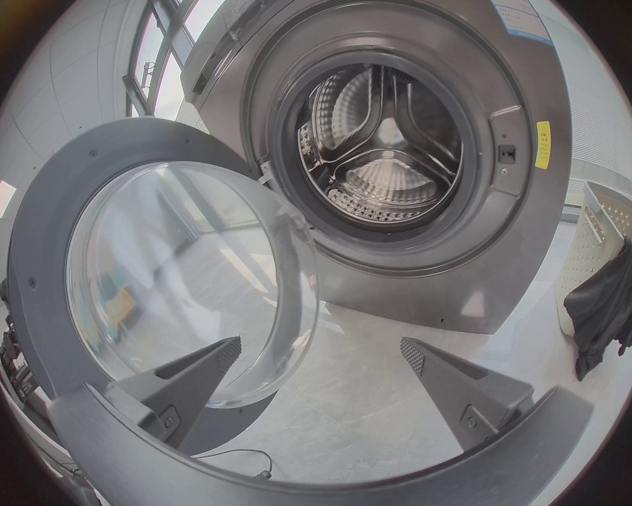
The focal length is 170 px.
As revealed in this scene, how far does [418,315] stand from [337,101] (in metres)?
0.63

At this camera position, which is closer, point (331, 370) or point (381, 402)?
point (381, 402)

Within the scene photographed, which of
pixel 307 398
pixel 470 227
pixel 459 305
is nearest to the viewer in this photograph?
pixel 470 227

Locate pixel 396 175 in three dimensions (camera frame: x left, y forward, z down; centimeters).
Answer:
(-24.1, 45.6, -23.3)

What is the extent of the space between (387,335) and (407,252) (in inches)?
12.12

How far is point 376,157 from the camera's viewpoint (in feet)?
1.48

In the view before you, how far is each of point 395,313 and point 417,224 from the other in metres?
0.27

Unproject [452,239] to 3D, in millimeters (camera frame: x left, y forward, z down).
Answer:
(-210, 220, -20)

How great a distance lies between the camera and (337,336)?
528 millimetres

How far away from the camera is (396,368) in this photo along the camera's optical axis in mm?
379

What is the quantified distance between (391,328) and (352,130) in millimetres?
600

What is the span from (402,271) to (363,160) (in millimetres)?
363

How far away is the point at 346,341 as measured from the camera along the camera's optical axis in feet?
1.65

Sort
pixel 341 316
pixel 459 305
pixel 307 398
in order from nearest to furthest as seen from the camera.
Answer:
pixel 459 305 → pixel 307 398 → pixel 341 316

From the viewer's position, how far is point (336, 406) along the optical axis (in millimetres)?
364

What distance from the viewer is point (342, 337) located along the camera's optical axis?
517mm

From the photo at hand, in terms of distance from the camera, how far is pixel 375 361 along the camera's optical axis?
42.0 cm

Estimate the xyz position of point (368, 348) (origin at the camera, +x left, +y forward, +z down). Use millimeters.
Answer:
(-154, 457, 283)

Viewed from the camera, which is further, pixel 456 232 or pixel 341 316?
pixel 341 316

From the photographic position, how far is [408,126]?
337 millimetres

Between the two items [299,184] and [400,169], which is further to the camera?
[400,169]

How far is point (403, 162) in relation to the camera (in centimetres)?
41.9

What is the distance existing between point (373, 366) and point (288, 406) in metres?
0.28
